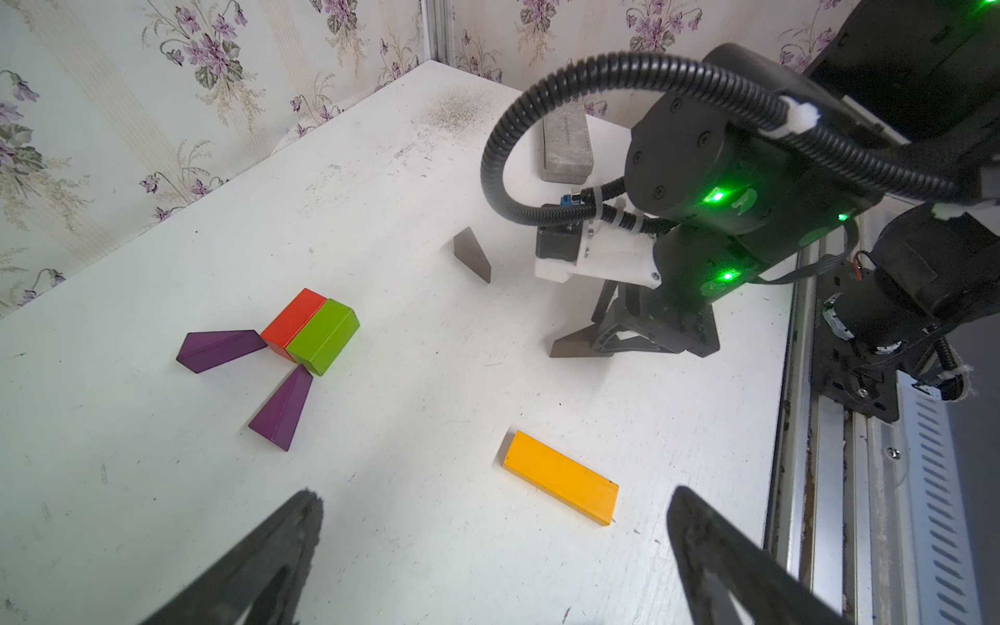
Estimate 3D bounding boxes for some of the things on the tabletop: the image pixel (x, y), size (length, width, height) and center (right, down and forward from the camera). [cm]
purple triangular block: [277, 421]; [6.1, 2.5, 2.9]; [-18.4, 7.6, 30.0] cm
purple triangular block: [199, 352]; [6.3, 2.3, 3.2]; [-25.5, 3.2, 32.3] cm
green block: [316, 346]; [6.1, 3.2, 3.1]; [-16.6, 2.5, 33.6] cm

